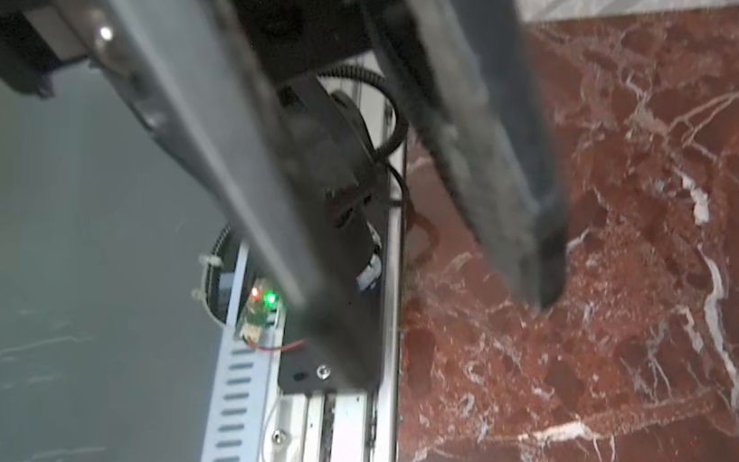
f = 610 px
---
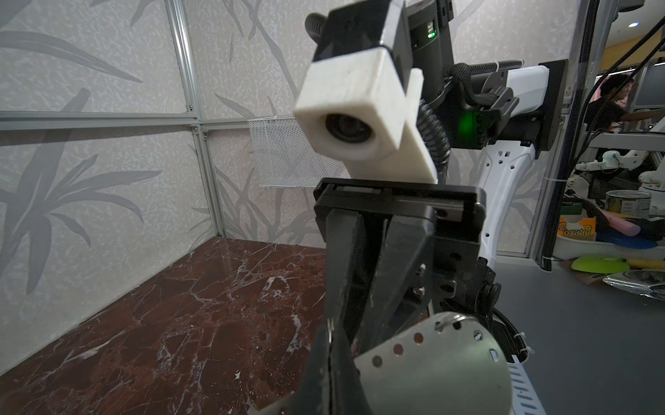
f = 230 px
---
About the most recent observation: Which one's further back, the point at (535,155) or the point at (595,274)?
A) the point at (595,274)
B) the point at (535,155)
A
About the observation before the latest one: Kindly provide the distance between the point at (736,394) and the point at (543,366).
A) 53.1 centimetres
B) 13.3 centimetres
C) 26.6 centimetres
B
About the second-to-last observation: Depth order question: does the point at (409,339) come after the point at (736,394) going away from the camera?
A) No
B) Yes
B
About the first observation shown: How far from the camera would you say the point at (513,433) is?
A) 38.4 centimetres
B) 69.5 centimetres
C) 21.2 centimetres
A
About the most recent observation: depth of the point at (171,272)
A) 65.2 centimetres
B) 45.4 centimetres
A
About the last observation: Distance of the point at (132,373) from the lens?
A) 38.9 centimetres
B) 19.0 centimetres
A
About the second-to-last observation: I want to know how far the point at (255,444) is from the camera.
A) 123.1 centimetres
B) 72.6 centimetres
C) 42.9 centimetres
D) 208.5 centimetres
C
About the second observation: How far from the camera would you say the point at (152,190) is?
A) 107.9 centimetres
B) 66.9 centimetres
B
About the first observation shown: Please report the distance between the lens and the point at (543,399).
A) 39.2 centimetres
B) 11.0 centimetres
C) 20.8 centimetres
A
